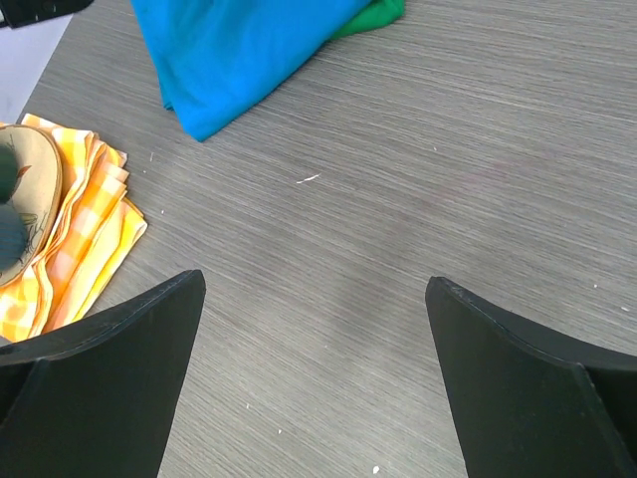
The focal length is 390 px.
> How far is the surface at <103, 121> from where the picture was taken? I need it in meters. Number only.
0.454
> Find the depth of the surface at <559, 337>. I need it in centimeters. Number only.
8.7
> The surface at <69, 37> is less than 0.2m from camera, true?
No.
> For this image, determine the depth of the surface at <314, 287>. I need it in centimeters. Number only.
32.9
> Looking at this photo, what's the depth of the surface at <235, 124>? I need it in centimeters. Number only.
39.1
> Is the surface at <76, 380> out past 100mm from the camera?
No.
